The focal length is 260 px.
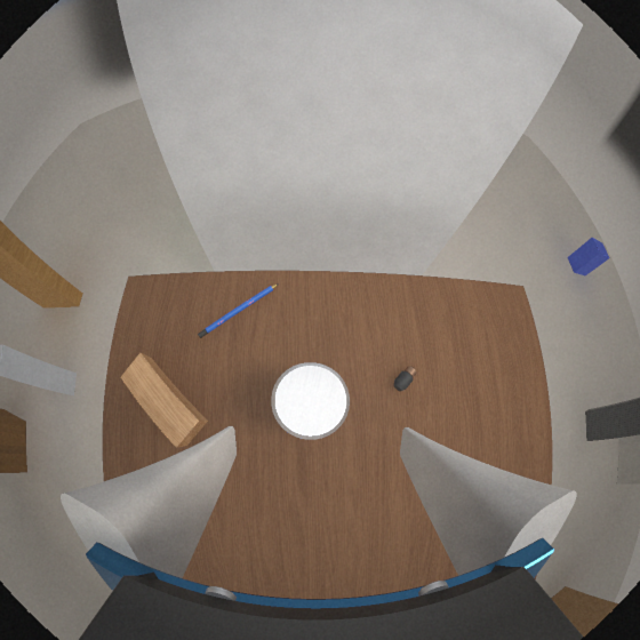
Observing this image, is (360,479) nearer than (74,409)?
Yes

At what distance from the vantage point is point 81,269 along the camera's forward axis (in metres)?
1.20

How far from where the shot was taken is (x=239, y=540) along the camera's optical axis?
0.815 ft

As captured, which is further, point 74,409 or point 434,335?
point 74,409

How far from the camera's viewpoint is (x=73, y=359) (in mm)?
993

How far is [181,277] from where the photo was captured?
15.14 inches

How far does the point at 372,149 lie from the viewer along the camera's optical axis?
476 millimetres

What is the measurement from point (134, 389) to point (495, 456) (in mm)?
561

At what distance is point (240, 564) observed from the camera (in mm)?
232

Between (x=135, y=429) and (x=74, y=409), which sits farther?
(x=74, y=409)

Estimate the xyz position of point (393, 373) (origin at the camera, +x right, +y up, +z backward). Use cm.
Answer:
(10.6, -7.7, -35.5)

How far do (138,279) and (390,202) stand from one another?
62.9cm

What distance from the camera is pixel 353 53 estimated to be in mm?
267

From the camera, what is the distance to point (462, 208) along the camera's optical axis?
24.74 inches

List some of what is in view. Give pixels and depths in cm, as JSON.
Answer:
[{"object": "can", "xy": [310, 400], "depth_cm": 22.8}, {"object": "pen", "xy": [236, 311], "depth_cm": 36.2}, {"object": "block", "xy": [162, 401], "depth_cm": 27.8}, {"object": "plug", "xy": [405, 378], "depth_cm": 33.2}]

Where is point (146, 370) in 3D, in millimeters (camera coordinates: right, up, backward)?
(-236, -69, -290)

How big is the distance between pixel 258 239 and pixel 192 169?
1.053ft

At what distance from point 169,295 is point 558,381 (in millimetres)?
2092
